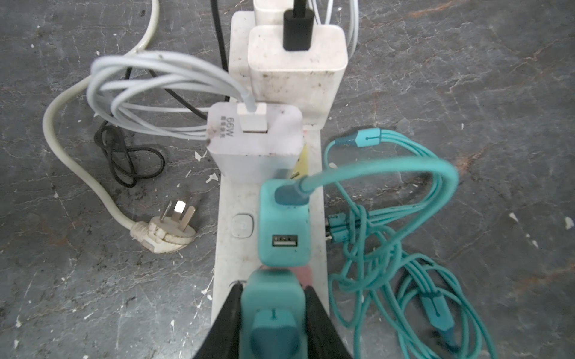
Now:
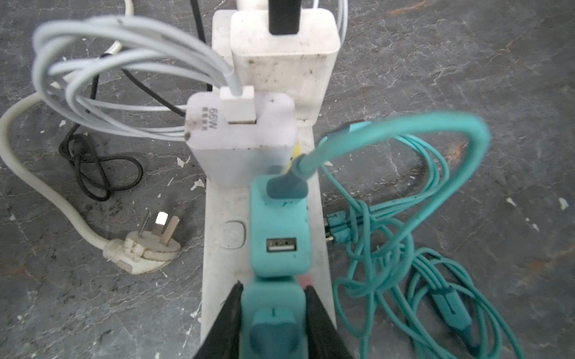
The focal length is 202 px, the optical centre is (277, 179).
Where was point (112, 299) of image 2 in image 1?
[136, 272]
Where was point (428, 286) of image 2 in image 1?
[418, 288]
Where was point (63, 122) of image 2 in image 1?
[97, 113]
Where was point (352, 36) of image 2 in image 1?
[369, 39]
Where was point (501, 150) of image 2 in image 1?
[511, 165]
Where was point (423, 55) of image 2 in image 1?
[441, 61]
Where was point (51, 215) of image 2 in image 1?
[87, 195]
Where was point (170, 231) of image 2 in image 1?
[187, 219]
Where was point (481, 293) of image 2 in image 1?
[468, 300]
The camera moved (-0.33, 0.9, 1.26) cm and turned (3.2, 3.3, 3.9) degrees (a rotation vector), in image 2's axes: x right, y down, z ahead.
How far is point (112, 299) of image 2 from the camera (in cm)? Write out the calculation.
In image 1: (136, 272)
Lens distortion: small, but non-square pixels can throw off triangulation
Estimated depth: about 13.5 cm
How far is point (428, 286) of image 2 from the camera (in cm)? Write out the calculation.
In image 1: (418, 288)
Lens distortion: small, but non-square pixels can throw off triangulation
Estimated depth: about 14.7 cm
